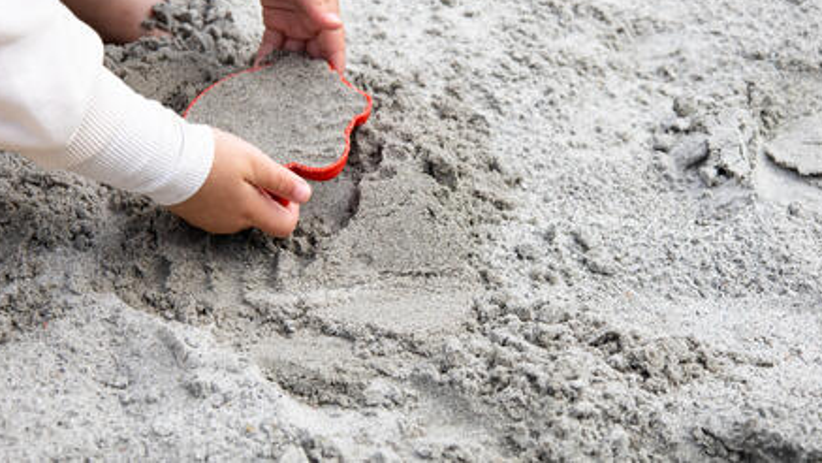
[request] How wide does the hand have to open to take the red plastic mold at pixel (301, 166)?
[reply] 8.8 cm
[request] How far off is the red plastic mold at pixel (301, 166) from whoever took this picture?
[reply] 82.4 cm
